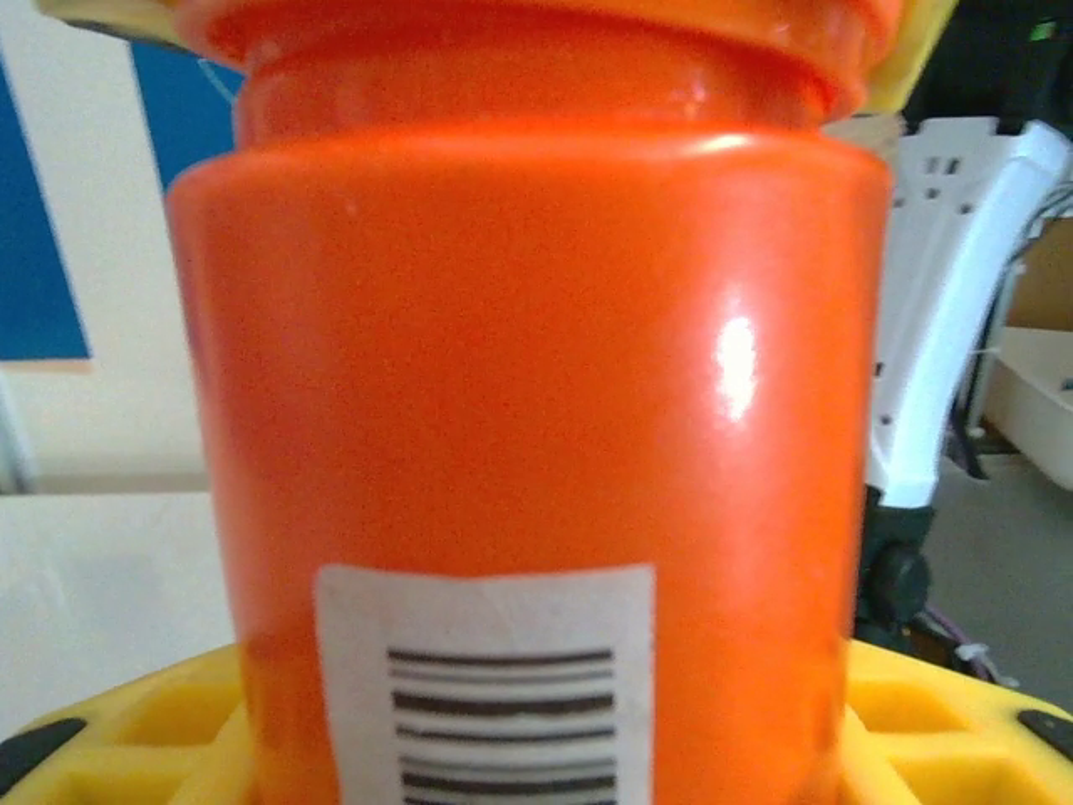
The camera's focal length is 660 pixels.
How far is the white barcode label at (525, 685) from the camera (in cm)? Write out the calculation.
Actual span ≈ 2.5 cm
Opposite edges: (324, 685), (653, 685)
Apparent span = 653 - 324 = 329 px
Distance = focal length * actual span / apparent span = 660 * 2.5 / 329 = 5.0 cm
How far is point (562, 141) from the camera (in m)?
0.042
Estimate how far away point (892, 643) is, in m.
0.378
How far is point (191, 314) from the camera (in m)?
0.052
